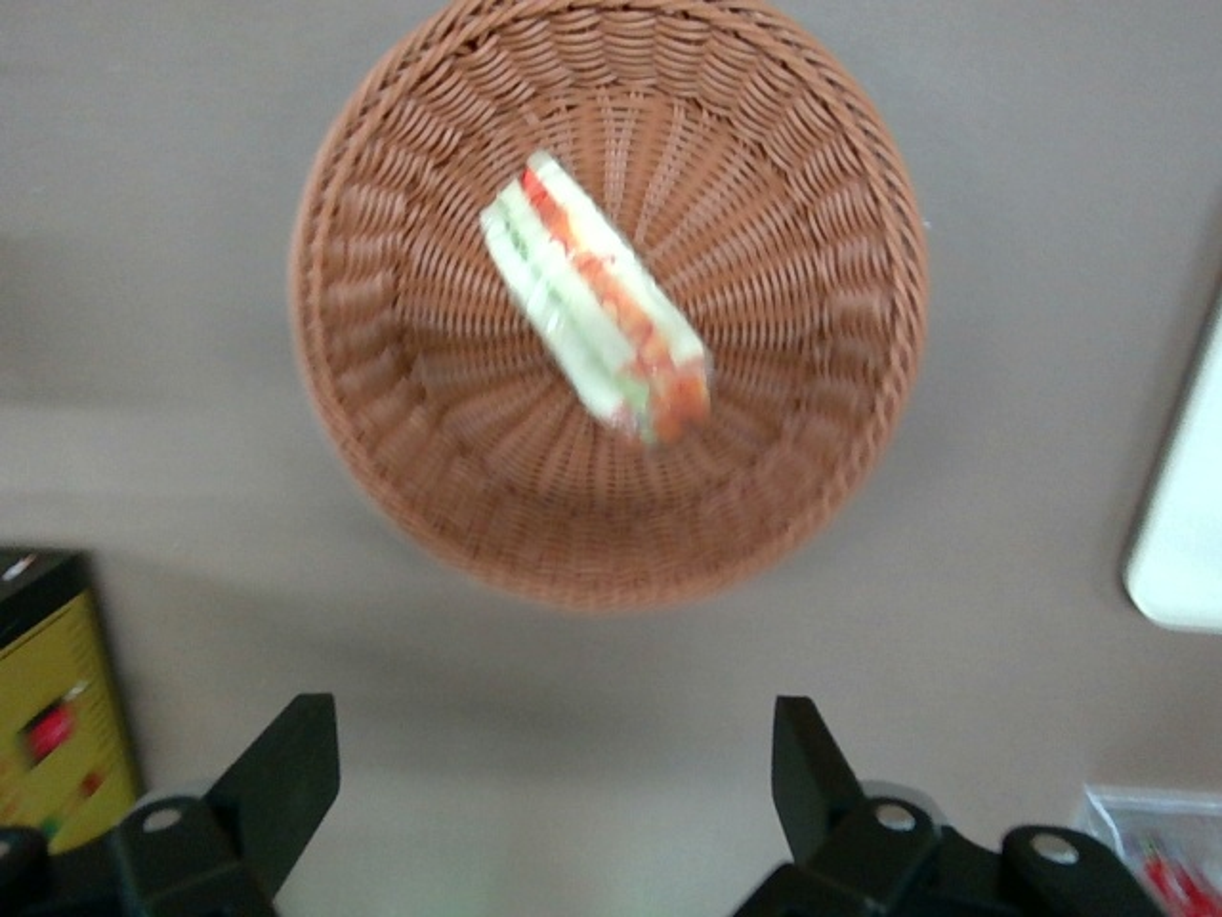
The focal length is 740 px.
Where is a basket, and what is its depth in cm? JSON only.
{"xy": [400, 501], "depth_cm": 37.7}
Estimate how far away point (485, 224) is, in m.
0.358
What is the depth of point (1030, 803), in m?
0.499
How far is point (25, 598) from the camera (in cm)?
40.0
